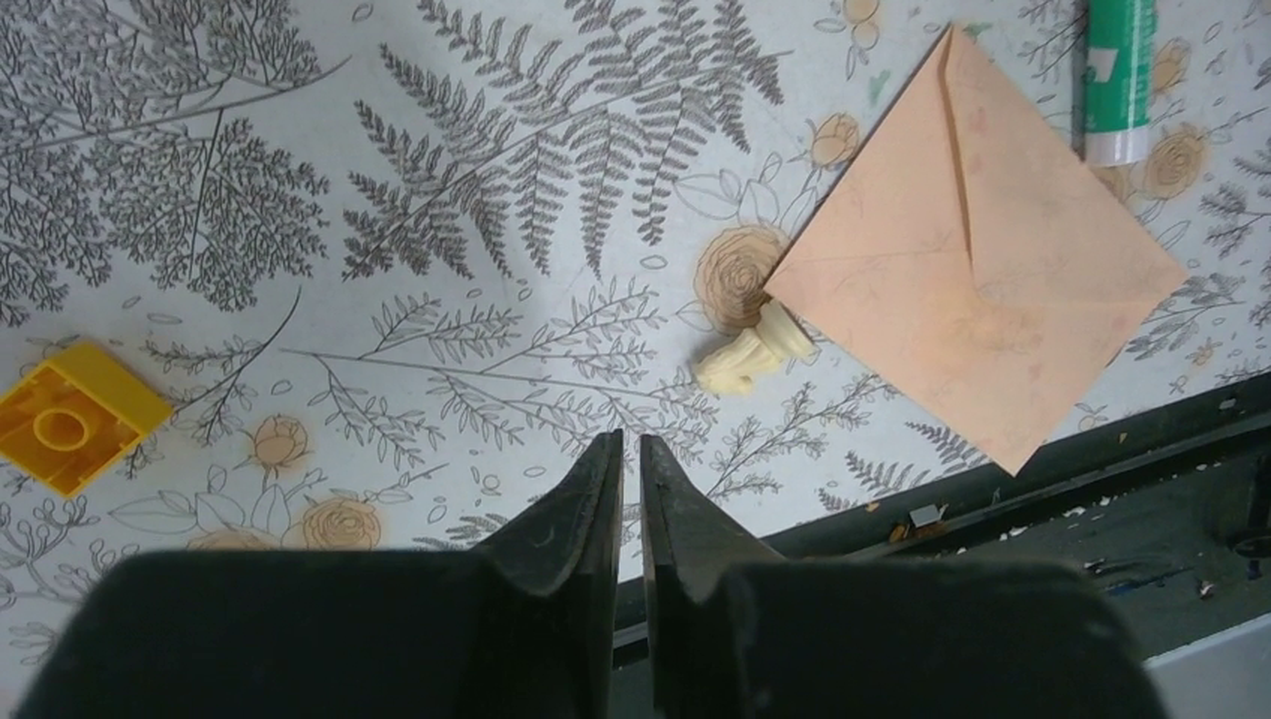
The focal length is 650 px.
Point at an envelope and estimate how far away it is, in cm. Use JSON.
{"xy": [973, 268], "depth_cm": 25.1}
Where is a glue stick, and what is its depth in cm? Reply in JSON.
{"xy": [1114, 60], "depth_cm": 22.4}
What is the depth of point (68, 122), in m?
0.178
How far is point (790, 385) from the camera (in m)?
0.256
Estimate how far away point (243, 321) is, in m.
0.205
